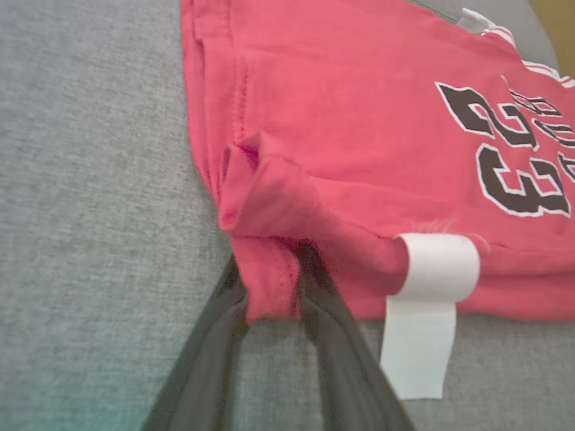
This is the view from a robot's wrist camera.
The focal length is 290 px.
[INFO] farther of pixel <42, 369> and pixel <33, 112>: pixel <33, 112>
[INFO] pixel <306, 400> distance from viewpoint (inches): 3.5
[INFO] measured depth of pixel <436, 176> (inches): 5.6
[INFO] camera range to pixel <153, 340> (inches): 3.1
